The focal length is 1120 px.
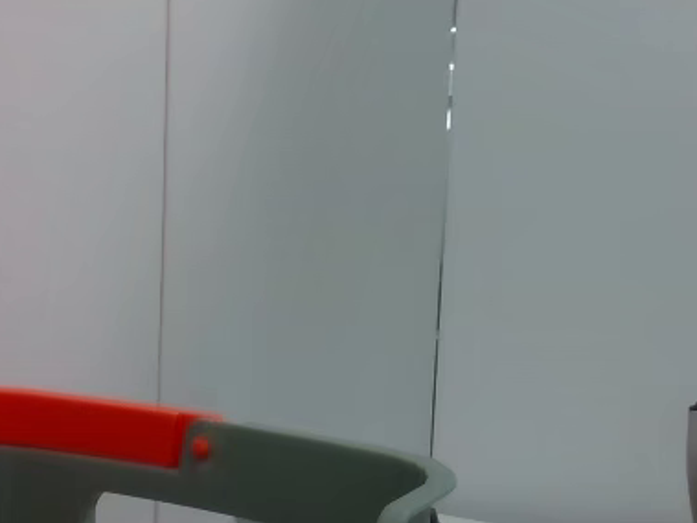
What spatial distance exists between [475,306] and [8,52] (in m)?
0.537

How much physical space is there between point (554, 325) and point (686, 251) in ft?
0.413

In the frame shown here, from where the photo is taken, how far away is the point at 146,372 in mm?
654

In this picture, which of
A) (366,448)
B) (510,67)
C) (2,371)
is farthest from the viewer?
(510,67)

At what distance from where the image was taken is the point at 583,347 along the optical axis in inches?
37.54

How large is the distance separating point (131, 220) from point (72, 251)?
0.168 ft

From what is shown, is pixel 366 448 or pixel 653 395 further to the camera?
pixel 653 395

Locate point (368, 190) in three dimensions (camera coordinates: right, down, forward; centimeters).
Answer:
(1.6, -5.6, 88.5)

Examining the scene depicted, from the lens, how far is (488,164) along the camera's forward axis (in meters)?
0.983

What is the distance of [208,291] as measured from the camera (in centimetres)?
70.6

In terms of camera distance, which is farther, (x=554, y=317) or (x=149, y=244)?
(x=554, y=317)

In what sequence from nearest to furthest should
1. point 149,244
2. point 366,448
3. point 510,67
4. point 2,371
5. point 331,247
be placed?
point 366,448
point 2,371
point 149,244
point 331,247
point 510,67

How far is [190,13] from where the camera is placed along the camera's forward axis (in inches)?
26.64

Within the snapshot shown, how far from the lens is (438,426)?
100.3 centimetres

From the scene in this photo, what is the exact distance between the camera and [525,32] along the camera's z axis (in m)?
0.969

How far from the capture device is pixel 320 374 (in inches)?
32.98

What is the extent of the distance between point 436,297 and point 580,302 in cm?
12.9

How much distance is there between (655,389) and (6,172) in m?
0.589

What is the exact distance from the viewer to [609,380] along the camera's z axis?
94.6 cm

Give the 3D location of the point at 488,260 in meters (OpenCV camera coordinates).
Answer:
(0.123, -0.001, 0.984)

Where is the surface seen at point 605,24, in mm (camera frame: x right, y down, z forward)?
(215, -197, 944)

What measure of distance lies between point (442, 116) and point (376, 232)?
5.99 inches

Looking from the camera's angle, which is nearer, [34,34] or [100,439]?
[100,439]
